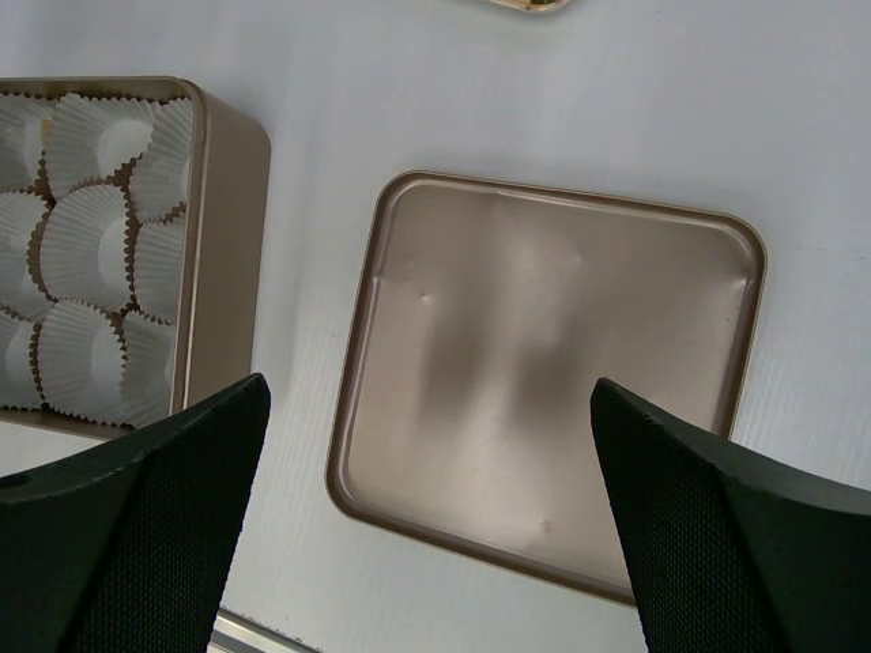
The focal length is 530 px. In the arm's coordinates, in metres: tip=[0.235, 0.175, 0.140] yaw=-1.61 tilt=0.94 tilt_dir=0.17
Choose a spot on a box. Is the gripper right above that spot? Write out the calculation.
Box: at (225, 259)
Spot straight below the gripper: (499, 371)
Offset right in the image ≈ -0.136 m
Offset up in the image ≈ 0.056 m
Image right, in the arm's axes = (cos(yaw), sin(yaw)) = (cos(-1.61), sin(-1.61)) = (-0.039, -0.999)
Image up, in the arm's axes = (-sin(yaw), cos(yaw)) = (0.999, -0.039)
Move = offset right × image right + offset up × image up = -0.136 × (-0.039, -0.999) + 0.056 × (0.999, -0.039) = (0.061, 0.134) m
New position = tip + move = (0.235, 0.175) + (0.061, 0.134) = (0.296, 0.309) m
Distance to move = √(0.061² + 0.134²) = 0.147 m
Lined up (within 0.02 m)? 0.147 ≥ 0.02, so no
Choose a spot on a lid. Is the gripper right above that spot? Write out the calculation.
Lid: at (545, 395)
Spot straight below the gripper: (499, 371)
Offset right in the image ≈ 0.022 m
Offset up in the image ≈ -0.011 m
Image right, in the arm's axes = (cos(yaw), sin(yaw)) = (cos(-1.61), sin(-1.61)) = (-0.039, -0.999)
Image up, in the arm's axes = (-sin(yaw), cos(yaw)) = (0.999, -0.039)
Move = offset right × image right + offset up × image up = 0.022 × (-0.039, -0.999) + (-0.011) × (0.999, -0.039) = (-0.012, -0.022) m
New position = tip + move = (0.235, 0.175) + (-0.012, -0.022) = (0.223, 0.153) m
Distance to move = √((-0.012)² + (-0.022)²) = 0.025 m
Lined up (within 0.02 m)? 0.025 ≥ 0.02, so no
